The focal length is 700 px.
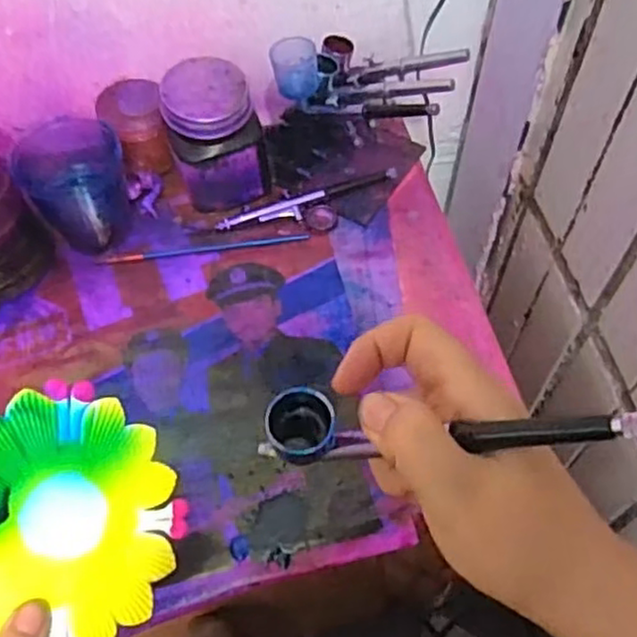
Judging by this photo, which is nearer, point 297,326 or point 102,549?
point 102,549

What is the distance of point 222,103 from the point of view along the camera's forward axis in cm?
49.0

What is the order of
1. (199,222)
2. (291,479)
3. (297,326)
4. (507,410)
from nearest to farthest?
(507,410) < (291,479) < (297,326) < (199,222)

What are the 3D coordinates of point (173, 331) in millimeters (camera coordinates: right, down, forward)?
(-104, 9, 504)

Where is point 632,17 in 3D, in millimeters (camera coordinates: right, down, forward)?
(185, -177, 406)

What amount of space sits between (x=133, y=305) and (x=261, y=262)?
100mm

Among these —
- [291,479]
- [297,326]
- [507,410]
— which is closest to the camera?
[507,410]

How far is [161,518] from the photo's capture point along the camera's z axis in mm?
378

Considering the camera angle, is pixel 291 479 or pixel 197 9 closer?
pixel 291 479

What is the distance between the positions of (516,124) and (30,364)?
0.415 meters

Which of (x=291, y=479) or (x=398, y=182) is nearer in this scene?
(x=291, y=479)

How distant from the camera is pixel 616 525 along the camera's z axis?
21.44 inches

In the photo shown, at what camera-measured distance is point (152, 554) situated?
0.369m

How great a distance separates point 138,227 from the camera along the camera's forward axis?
21.74 inches

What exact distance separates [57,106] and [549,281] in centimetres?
43.2

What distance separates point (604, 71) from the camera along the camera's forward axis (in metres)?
0.448

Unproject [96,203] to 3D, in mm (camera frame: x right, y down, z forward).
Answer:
(-165, -86, 521)

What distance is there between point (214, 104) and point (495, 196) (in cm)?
28.6

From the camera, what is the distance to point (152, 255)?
21.34 inches

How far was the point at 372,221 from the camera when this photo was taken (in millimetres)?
555

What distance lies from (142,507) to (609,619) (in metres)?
0.236

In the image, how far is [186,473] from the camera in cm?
45.4

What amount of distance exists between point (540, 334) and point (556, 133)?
0.188m
